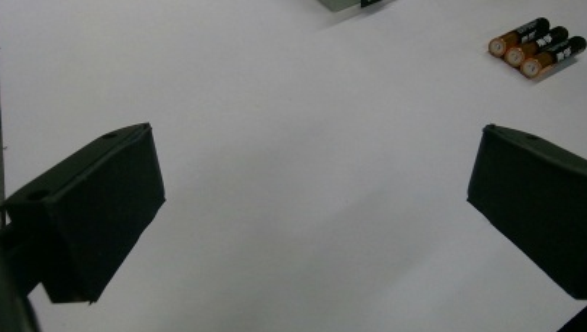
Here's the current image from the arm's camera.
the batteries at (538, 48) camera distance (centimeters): 22.2
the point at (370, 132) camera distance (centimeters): 20.5
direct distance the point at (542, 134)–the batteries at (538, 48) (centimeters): 7.1
